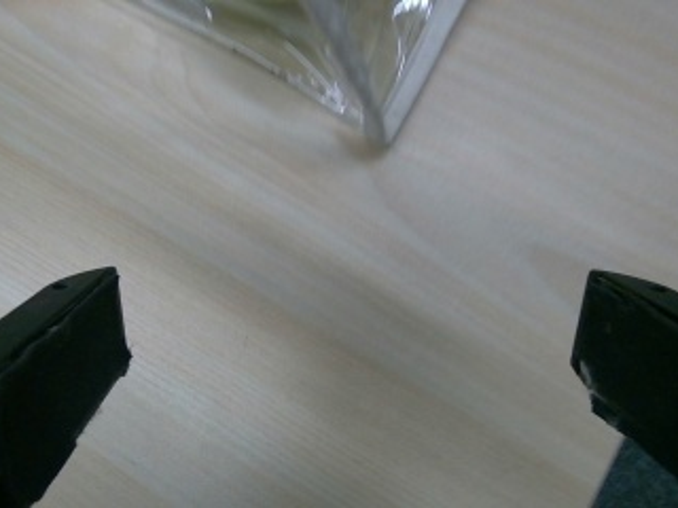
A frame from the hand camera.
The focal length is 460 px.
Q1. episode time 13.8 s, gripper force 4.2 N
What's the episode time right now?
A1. 13.8 s

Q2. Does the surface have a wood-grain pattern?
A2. Yes, it has a pale wood-grain pattern.

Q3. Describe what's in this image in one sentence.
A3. Two black gripper fingers reach in over a pale wood-grain surface, with the corner of a shiny, clear-looking item with grey edges at the top and a dark patch at the bottom right.

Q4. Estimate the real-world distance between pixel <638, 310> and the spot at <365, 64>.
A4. Around 14.1 centimeters

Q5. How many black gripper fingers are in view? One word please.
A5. Two

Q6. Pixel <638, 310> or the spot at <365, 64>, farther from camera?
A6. The spot at <365, 64>

